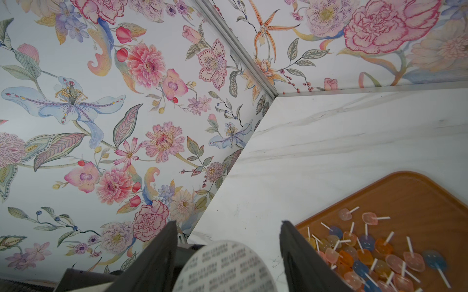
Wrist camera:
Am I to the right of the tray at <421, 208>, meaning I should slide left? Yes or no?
No.
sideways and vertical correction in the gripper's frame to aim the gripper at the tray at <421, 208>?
Right by 321 mm and down by 130 mm.
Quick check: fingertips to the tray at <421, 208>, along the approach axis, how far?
137 mm.
